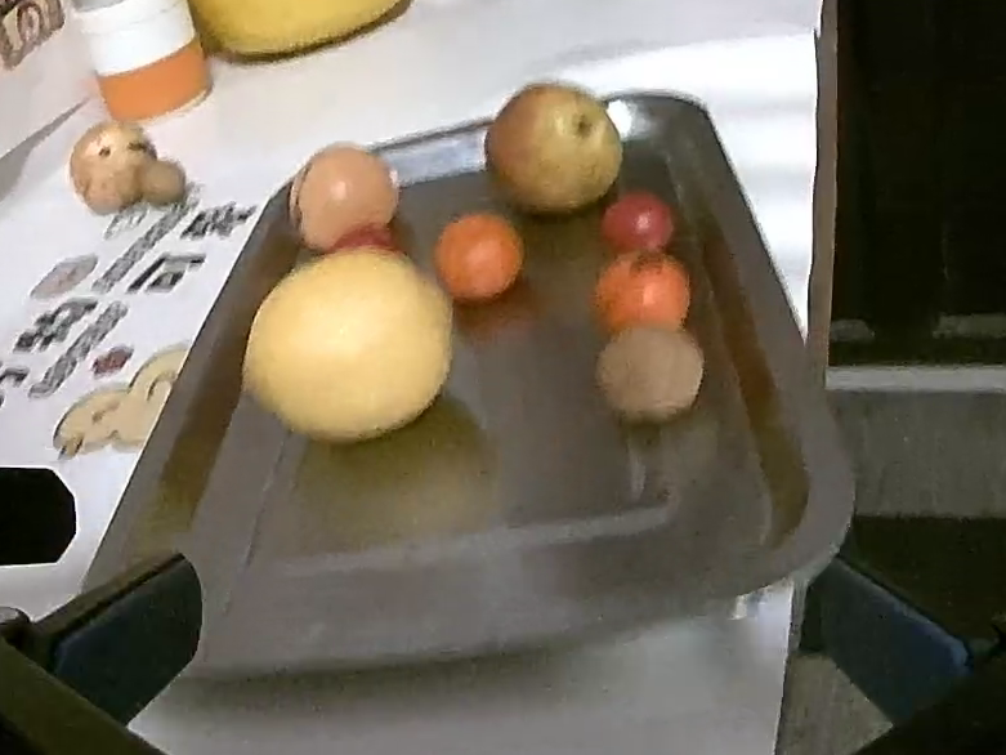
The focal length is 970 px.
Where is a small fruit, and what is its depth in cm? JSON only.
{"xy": [474, 250], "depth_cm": 34.4}
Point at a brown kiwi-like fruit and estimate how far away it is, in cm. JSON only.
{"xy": [645, 372], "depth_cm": 26.4}
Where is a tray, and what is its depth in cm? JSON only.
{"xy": [517, 518], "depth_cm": 25.8}
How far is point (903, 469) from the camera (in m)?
1.09
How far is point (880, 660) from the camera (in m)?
0.10
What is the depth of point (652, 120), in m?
0.44
